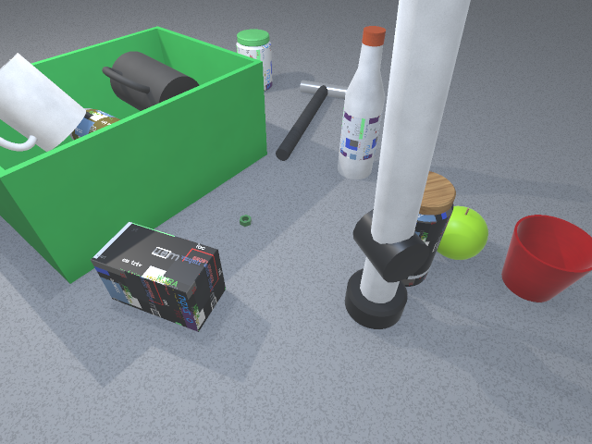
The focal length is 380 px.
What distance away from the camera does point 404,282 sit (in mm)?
473

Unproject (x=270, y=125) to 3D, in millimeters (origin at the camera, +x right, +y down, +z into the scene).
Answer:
(-52, -199, 776)

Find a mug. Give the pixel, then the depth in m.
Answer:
(149,80), 0.512 m

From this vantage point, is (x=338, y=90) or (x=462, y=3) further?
(x=338, y=90)

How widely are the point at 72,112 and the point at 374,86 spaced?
429 mm

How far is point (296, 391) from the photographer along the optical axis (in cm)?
38.9

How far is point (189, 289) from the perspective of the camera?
15.25 inches

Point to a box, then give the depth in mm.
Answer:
(162,275), 400 mm

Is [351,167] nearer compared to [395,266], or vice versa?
[395,266]

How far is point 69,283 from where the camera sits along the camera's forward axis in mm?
483

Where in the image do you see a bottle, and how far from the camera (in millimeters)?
(363,109), 559 millimeters

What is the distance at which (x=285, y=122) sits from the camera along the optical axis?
78.5 centimetres

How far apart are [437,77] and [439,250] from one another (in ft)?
1.01

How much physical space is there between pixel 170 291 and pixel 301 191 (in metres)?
0.29

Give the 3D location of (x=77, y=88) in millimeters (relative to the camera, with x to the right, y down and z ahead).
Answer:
(-362, -221, 625)

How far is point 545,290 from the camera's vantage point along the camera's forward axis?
447 mm

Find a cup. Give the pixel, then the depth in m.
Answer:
[549,248], 0.488 m

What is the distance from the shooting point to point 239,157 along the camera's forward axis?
2.098 feet

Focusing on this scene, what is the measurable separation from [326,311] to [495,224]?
0.31 meters

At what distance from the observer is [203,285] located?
16.34 inches

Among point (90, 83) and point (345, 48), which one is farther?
point (345, 48)
